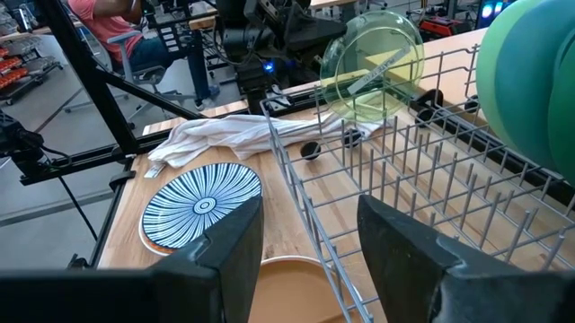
The straight-line distance between the gripper tips and the green dish at pixel x=561, y=116 is 366mm.
